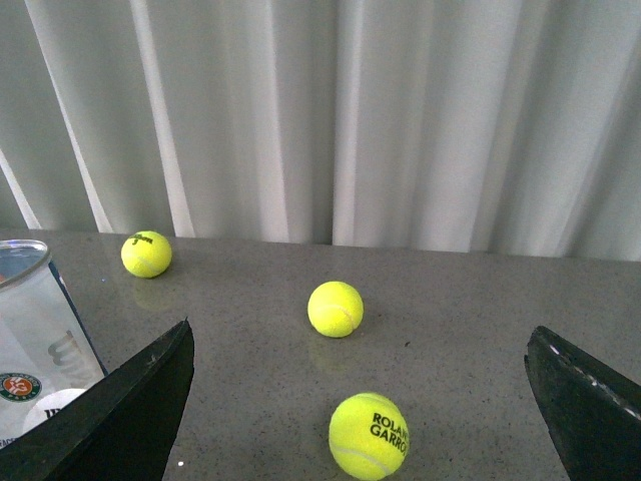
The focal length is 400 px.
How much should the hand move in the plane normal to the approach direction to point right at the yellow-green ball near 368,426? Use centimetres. Right by 2.9 centimetres / down by 21.5 centimetres.
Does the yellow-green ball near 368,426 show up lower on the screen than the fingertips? Yes.
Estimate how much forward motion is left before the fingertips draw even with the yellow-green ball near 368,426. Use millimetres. About 127 millimetres.
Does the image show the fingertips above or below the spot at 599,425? Above.
